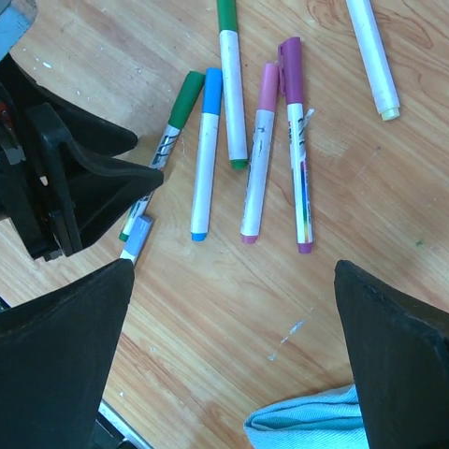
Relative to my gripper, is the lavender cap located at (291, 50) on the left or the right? right
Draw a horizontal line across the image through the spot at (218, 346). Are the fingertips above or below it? Above.
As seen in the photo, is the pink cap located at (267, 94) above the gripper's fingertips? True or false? True.
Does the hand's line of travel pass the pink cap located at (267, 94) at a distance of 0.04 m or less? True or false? True.
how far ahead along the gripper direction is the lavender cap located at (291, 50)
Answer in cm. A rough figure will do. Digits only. 15
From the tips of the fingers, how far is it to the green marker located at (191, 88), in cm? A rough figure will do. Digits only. 16
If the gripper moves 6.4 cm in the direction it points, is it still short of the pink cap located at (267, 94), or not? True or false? True.
